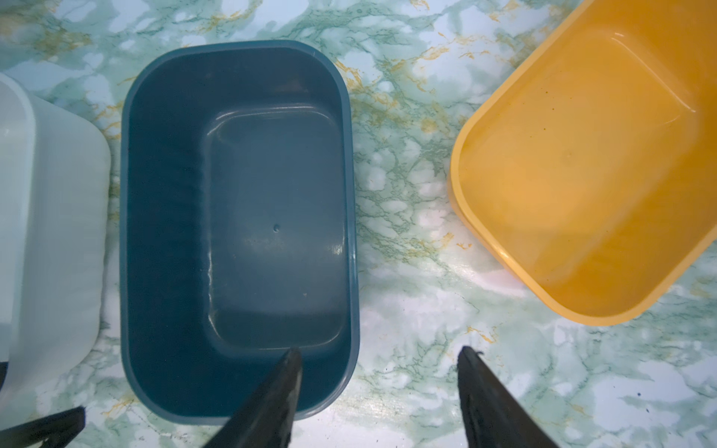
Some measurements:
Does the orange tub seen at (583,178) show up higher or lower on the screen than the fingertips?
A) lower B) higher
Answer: B
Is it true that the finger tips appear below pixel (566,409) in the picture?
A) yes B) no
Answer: B
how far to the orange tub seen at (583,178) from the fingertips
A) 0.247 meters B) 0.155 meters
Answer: A
